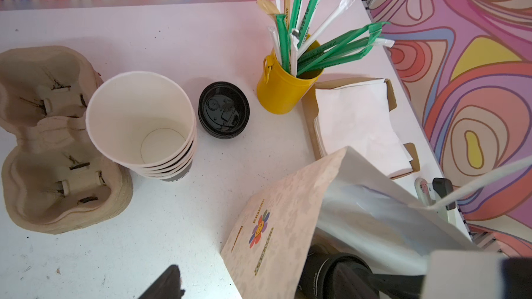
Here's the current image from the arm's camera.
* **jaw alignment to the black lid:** 6.1 centimetres to the left, 1.8 centimetres up.
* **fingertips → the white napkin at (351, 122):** 41.3 centimetres.
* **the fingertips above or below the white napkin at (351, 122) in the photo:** Below.
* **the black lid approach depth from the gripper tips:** 31.4 centimetres.
